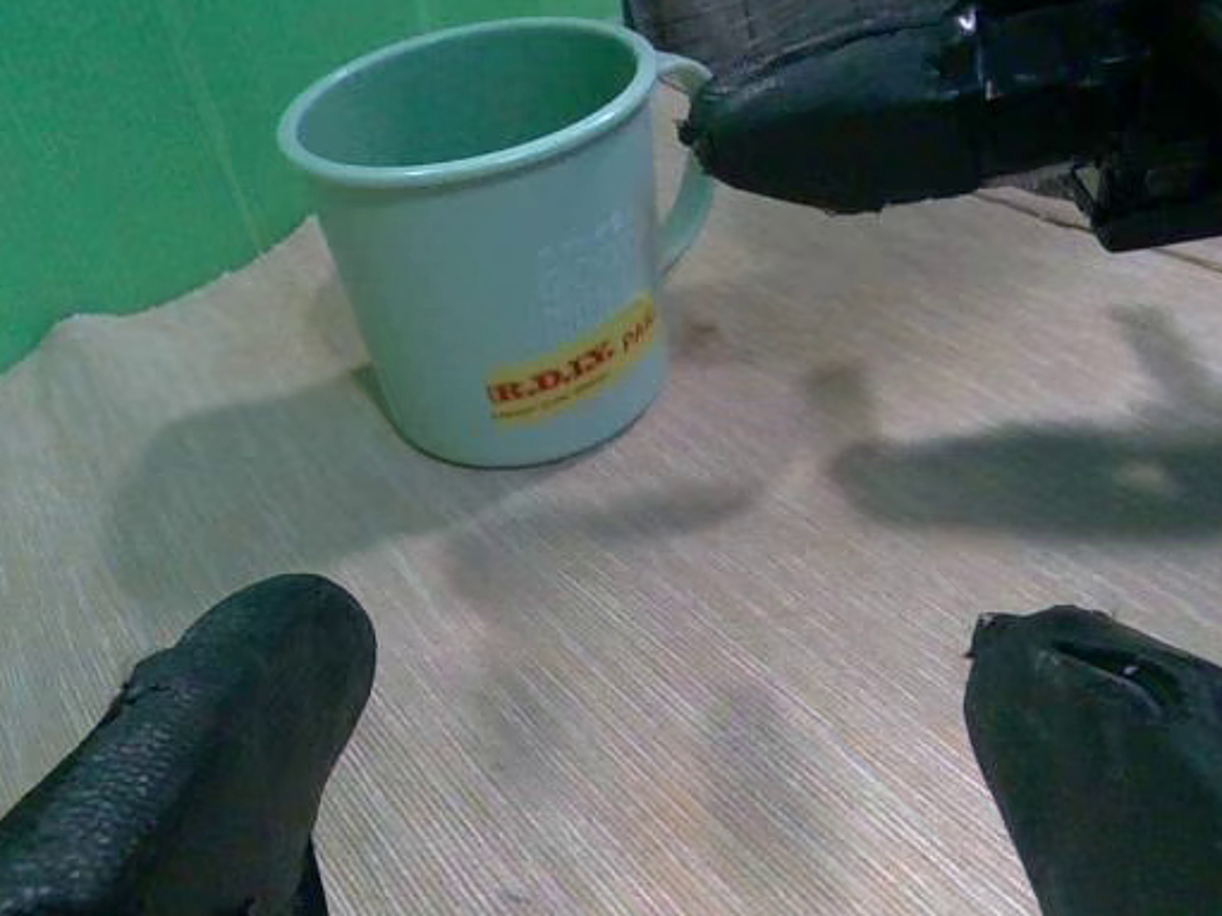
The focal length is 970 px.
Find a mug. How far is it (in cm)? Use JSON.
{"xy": [493, 230], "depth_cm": 19.5}
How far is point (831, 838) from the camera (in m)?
0.17
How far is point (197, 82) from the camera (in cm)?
29.9
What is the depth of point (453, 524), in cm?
23.2
